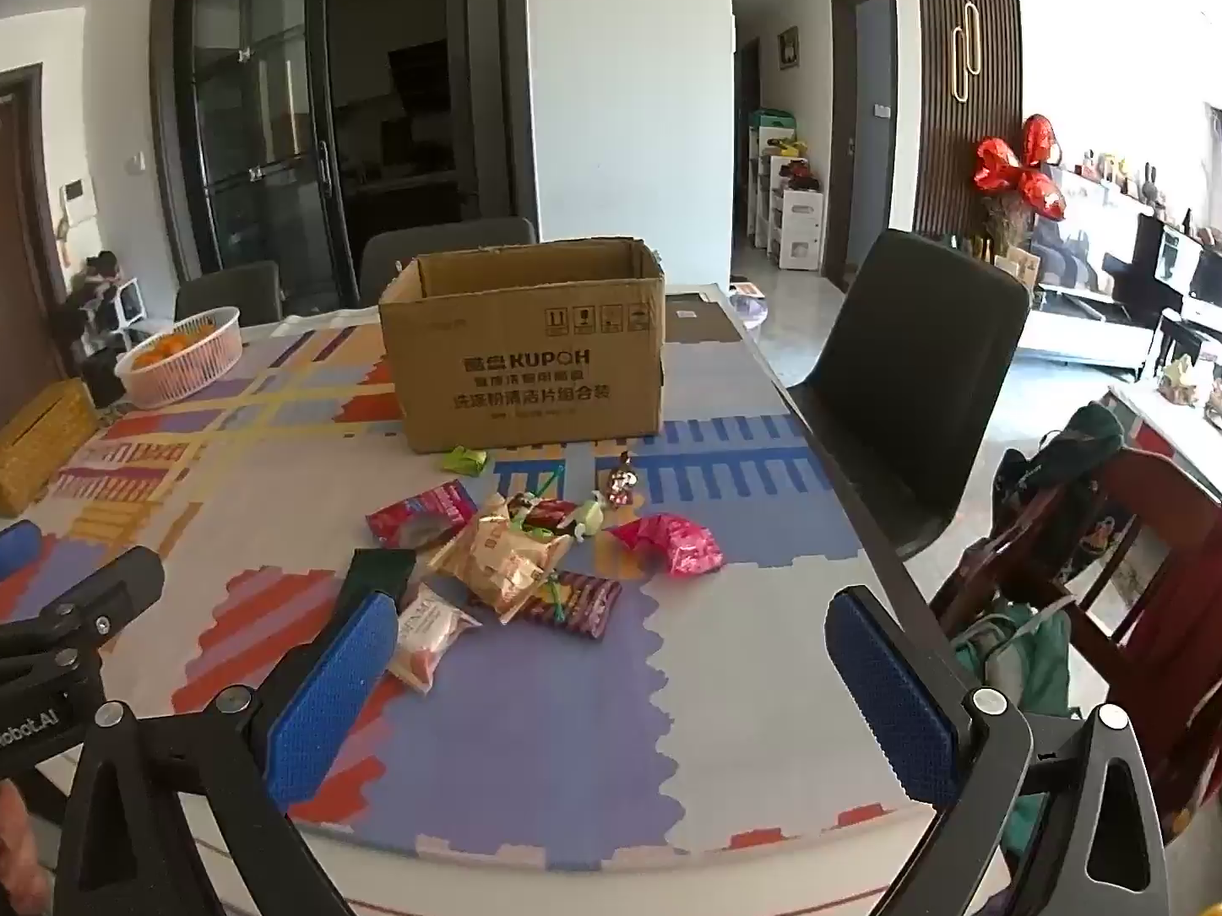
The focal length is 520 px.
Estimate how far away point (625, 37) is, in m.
1.179
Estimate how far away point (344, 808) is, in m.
0.190
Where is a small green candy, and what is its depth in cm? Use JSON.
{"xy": [464, 459], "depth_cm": 43.1}
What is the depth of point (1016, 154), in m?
1.778
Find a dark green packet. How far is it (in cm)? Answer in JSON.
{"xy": [376, 570], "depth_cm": 32.8}
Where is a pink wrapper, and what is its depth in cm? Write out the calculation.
Pixel: (672, 540)
Edge pixels: (636, 519), (716, 568)
Apparent size = sqrt((716 - 636)^2 + (568 - 519)^2) = 94 px
Real size: about 6.2 cm
Depth = focal length * real size / apparent size = 520 * 6.2 / 94 = 34.3 cm
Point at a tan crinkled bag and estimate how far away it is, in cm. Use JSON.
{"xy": [502, 557], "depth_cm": 29.7}
